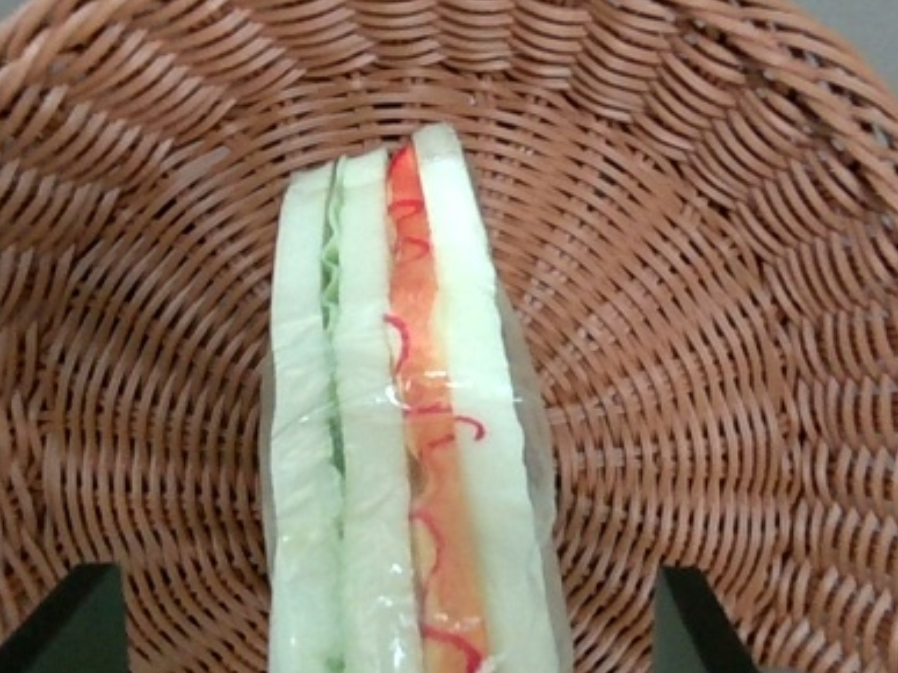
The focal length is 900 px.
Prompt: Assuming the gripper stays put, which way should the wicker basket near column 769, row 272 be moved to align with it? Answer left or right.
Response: Left

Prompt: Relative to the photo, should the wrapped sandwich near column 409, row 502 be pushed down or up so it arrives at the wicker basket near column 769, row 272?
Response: Up

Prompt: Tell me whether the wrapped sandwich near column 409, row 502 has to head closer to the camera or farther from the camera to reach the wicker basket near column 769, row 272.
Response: Farther

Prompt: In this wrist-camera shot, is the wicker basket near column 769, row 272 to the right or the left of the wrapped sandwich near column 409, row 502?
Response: Right

